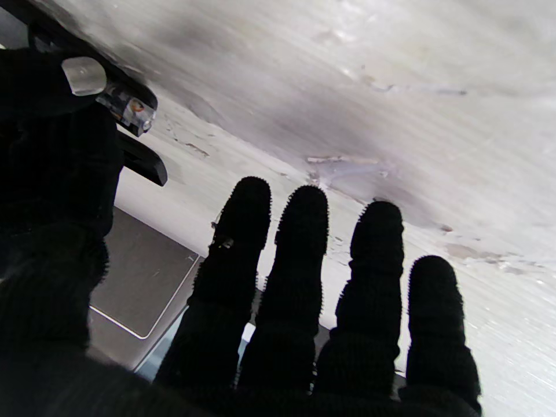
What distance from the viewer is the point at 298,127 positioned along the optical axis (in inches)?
4.50

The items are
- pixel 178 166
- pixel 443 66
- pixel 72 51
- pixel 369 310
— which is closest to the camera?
pixel 443 66

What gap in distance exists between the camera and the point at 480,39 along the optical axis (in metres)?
0.066

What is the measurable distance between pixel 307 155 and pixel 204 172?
8.2 centimetres

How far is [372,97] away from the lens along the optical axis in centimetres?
9.0

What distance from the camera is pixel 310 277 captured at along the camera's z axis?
0.094m

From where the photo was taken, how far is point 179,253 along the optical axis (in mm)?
550

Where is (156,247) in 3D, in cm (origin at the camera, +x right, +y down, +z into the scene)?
(-21.4, 6.8, 53.8)

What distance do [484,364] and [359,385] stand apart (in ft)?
0.732

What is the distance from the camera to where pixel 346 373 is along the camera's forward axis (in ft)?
0.271

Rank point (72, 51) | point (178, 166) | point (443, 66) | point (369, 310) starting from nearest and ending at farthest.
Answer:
point (443, 66)
point (369, 310)
point (72, 51)
point (178, 166)

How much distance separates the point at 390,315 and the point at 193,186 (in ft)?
0.521

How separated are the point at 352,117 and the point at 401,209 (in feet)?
0.142

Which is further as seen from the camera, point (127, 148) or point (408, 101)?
point (127, 148)

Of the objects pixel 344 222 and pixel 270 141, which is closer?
pixel 270 141

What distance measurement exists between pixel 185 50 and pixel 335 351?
10.6 cm

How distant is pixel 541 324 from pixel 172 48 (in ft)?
0.649

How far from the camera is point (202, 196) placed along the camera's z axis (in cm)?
22.1

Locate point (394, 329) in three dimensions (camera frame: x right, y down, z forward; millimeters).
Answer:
(33, 35, 93)

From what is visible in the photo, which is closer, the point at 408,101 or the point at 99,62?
the point at 408,101

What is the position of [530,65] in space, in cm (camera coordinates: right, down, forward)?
(5.0, -2.9, 6.7)

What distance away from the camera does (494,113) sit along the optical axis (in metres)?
0.078

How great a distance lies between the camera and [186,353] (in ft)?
0.257
